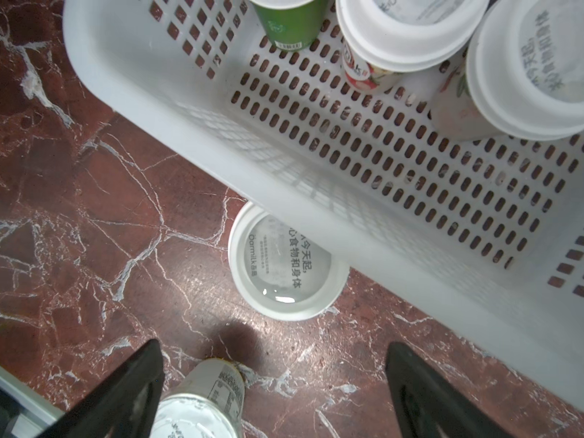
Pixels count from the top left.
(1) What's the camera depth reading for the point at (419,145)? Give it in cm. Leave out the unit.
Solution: 19.9
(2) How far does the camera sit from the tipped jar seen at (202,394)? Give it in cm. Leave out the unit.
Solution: 16.7
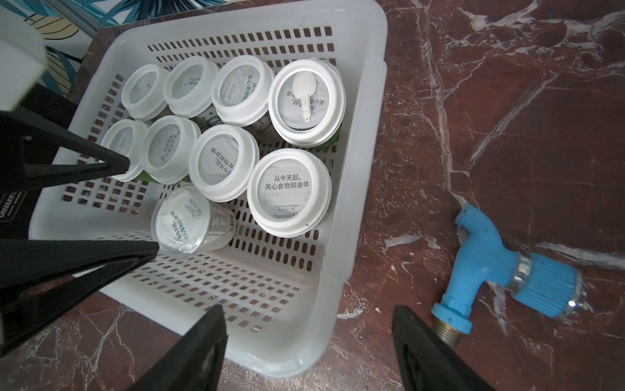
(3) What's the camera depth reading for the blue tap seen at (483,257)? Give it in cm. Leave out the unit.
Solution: 17.7
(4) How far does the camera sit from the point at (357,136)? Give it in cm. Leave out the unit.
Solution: 14.9
